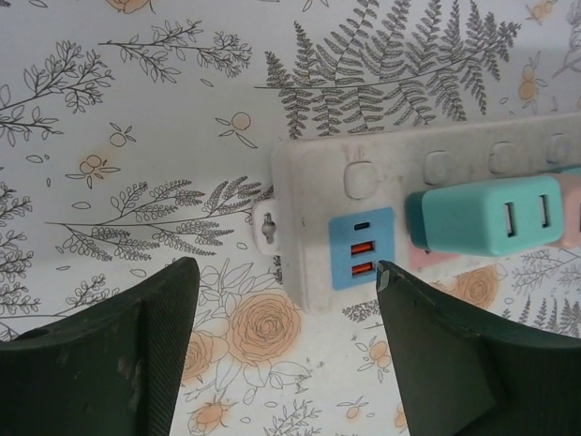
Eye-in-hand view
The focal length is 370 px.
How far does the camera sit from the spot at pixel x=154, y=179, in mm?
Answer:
Roughly 156mm from the viewpoint.
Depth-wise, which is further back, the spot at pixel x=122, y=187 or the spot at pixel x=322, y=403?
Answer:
My answer is the spot at pixel x=322, y=403.
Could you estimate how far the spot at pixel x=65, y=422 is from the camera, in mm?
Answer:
65mm.
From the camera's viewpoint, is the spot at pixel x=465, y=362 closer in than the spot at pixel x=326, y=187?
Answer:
Yes.
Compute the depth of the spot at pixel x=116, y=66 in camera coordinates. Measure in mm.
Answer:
142mm, roughly.
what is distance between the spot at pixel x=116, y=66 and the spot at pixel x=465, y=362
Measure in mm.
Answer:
Looks like 153mm.
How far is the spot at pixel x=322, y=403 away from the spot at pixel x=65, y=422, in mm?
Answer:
Approximately 178mm.
